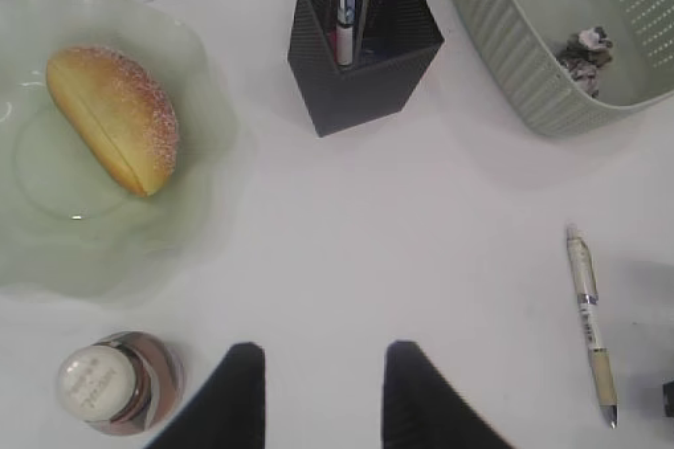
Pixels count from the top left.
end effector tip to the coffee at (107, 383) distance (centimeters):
19.0
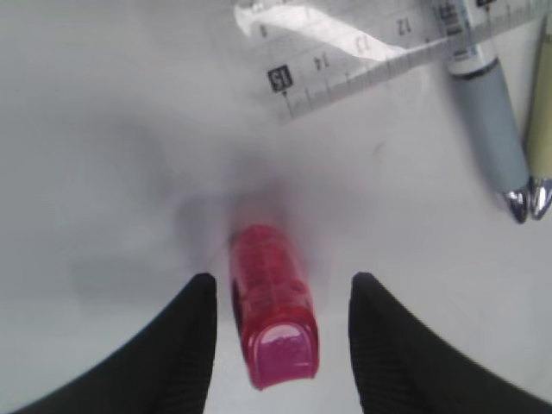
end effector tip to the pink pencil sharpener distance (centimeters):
2.3
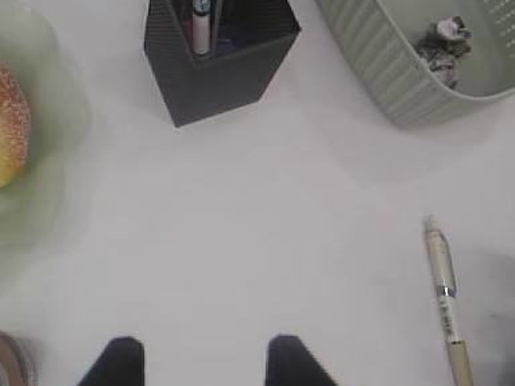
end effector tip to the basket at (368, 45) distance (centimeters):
40.3
